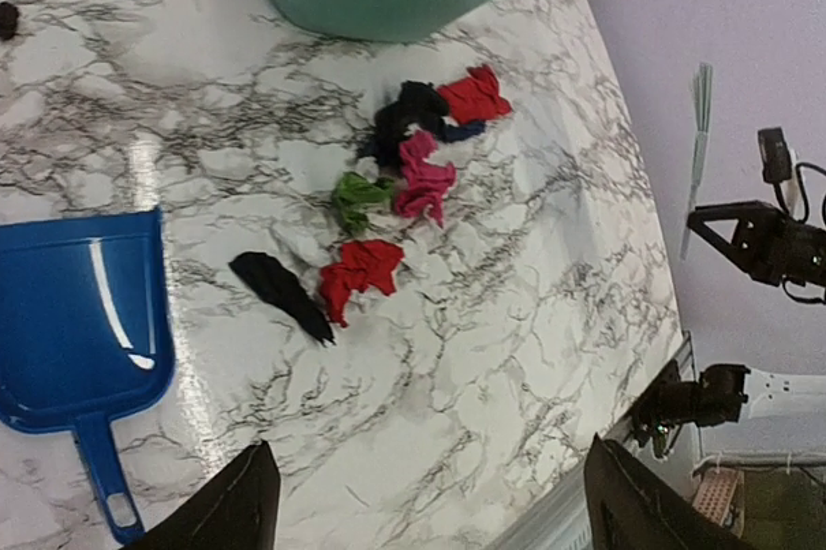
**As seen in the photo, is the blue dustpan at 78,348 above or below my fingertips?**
above

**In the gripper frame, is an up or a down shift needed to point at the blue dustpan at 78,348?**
down

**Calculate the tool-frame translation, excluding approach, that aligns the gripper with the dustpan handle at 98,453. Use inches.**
left by 6.9, then down by 3.8

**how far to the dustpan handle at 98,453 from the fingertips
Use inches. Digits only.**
8.2

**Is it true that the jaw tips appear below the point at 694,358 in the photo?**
yes

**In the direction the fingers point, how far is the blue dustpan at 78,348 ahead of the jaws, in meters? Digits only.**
0.090

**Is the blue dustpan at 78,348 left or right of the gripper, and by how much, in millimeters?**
left by 193

